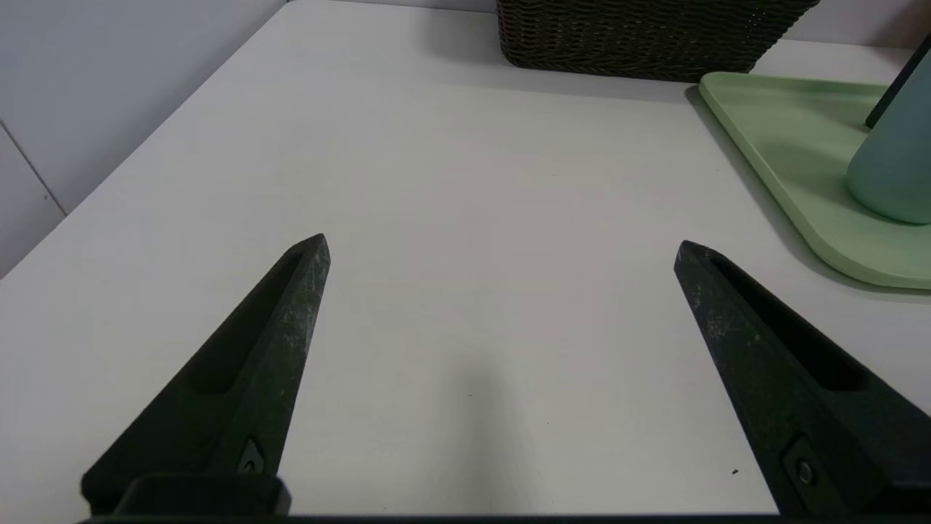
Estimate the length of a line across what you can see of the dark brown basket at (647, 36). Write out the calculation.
Real span: about 24.1 cm
Edge pixels: (500, 41), (777, 41)
Apparent span = 777 - 500 = 277 px
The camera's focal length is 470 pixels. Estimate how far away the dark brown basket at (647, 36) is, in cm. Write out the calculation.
Distance = focal length * real span / apparent span = 470 * 24.1 / 277 = 40.9 cm
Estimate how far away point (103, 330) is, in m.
0.207
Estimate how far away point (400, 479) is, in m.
0.170
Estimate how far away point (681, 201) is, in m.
0.303
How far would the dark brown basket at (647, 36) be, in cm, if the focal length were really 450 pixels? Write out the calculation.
Distance = focal length * real span / apparent span = 450 * 24.1 / 277 = 39.2 cm
